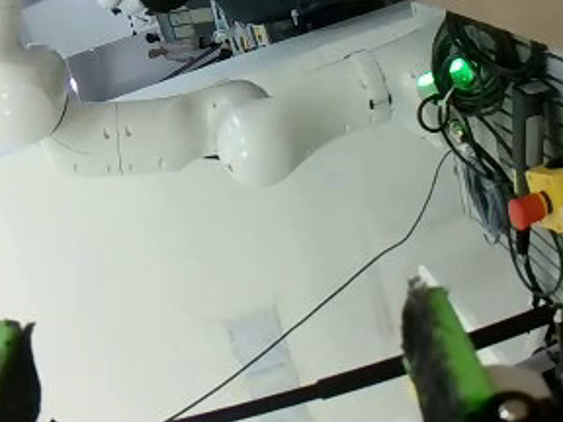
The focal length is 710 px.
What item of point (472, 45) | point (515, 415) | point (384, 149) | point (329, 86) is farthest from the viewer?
point (384, 149)

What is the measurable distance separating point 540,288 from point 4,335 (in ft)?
3.365

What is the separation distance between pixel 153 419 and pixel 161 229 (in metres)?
0.737

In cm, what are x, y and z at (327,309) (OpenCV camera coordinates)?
(15.6, 33.4, 236.3)

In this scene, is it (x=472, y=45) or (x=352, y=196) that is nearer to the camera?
(x=472, y=45)

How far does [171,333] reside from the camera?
2263mm

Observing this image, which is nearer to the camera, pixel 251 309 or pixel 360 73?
pixel 360 73

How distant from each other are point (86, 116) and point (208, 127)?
0.174 m

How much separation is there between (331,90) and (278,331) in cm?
146.4

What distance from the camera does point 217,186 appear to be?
6.882ft

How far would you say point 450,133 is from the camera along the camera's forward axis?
105.6cm

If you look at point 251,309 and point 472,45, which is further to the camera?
point 251,309

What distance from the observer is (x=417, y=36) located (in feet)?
3.417

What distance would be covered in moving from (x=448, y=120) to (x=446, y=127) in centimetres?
1.3

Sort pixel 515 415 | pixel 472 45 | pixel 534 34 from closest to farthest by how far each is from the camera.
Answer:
pixel 515 415, pixel 534 34, pixel 472 45

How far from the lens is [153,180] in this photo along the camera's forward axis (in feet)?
6.727

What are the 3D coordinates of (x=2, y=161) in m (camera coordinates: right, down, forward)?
(-0.810, -0.134, 1.942)

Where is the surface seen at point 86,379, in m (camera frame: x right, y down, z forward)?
(-0.643, 0.580, 2.274)

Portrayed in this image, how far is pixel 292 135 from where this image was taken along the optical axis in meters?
0.982

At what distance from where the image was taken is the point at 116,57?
20.119ft

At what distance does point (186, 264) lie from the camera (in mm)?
2176

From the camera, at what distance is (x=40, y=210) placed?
2018 millimetres

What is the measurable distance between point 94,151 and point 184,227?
3.798 ft
